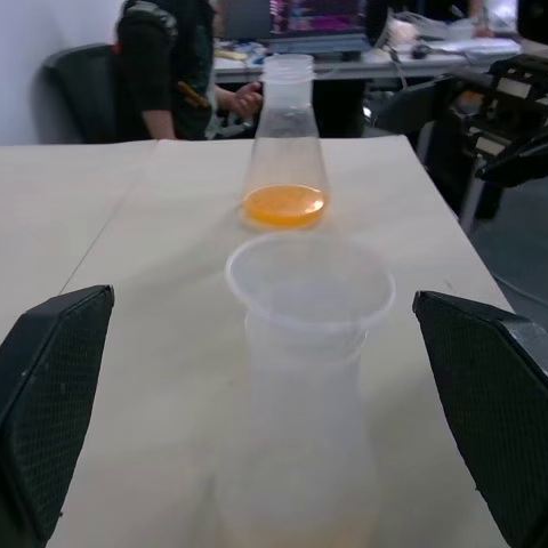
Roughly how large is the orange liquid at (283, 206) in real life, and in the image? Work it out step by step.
Physical span ≈ 9.1 cm
Opposite edges: (243, 206), (324, 206)
Apparent span = 324 − 243 = 81 px
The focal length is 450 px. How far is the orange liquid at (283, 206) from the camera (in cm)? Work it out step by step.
Distance = focal length × physical span / apparent span = 450 × 9.1 / 81 = 50.6 cm
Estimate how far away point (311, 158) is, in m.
0.466
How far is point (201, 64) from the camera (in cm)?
102.1
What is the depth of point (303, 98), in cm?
44.2
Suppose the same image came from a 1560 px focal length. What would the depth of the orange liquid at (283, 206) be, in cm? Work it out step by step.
Distance = focal length × physical span / apparent span = 1560 × 9.1 / 81 = 175.3 cm
